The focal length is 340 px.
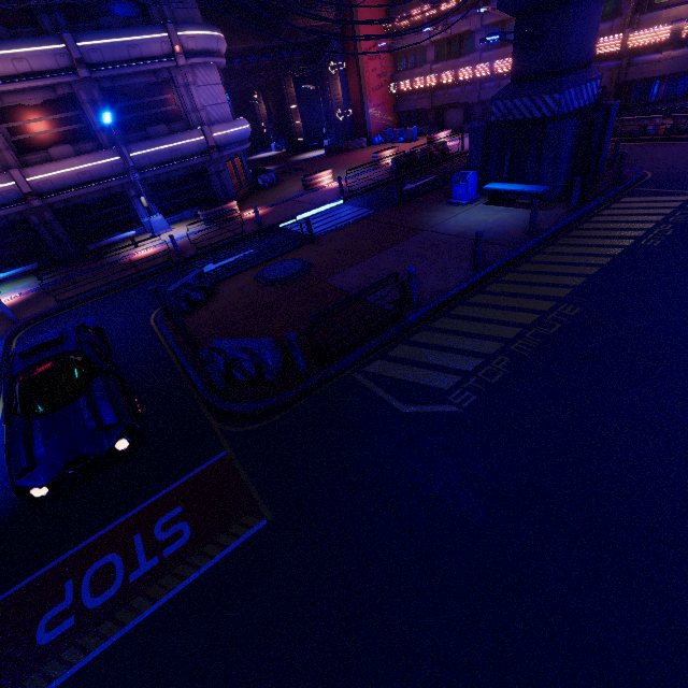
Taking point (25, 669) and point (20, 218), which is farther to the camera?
point (20, 218)

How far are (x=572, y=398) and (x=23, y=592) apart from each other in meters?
9.34

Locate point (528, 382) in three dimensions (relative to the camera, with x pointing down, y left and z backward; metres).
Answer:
(0.74, -3.56, -6.64)

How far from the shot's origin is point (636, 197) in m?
12.9

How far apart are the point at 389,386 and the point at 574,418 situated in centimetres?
328

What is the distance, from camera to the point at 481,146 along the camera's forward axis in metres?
14.7

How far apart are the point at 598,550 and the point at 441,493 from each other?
195cm

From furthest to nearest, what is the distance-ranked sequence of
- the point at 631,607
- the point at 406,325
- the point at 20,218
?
the point at 20,218
the point at 406,325
the point at 631,607

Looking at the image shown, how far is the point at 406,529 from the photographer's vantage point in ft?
16.0

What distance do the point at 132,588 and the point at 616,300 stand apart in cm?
1100

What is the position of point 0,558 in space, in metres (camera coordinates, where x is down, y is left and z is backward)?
(3.52, 5.64, -5.64)

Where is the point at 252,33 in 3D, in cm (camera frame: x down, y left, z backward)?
(-2475, 734, -2745)

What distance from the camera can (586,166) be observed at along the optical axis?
1369 cm

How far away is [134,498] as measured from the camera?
6.12 meters

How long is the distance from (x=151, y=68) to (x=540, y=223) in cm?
2114

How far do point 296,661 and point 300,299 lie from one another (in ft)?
27.8

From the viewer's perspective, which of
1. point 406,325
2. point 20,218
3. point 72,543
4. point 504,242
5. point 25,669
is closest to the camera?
point 25,669

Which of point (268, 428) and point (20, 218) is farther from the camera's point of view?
point (20, 218)

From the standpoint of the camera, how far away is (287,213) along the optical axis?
19469 millimetres

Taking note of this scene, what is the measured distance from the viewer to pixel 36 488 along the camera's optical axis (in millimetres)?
5766

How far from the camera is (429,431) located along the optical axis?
20.1 feet

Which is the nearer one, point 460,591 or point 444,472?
point 460,591

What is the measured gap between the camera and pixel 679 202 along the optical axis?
11.9m
